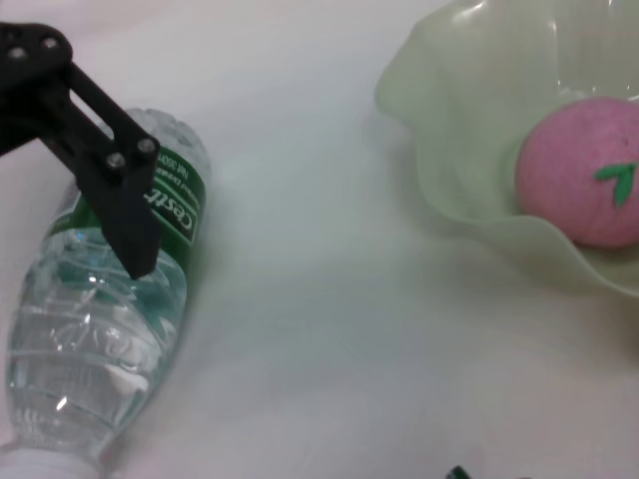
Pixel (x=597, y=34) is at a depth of 34 centimeters.
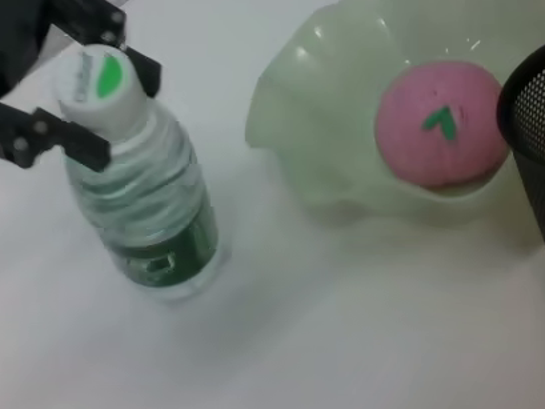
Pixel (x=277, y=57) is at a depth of 49 centimeters.
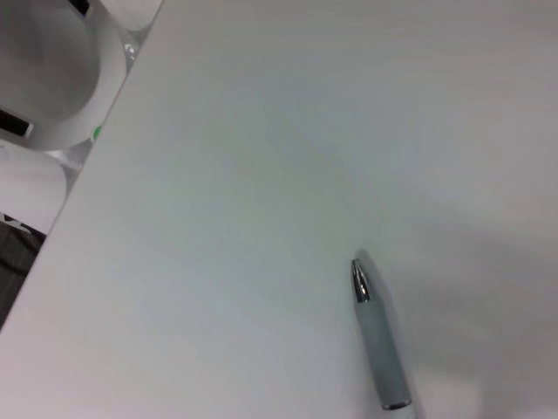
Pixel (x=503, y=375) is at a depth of 20 centimeters.
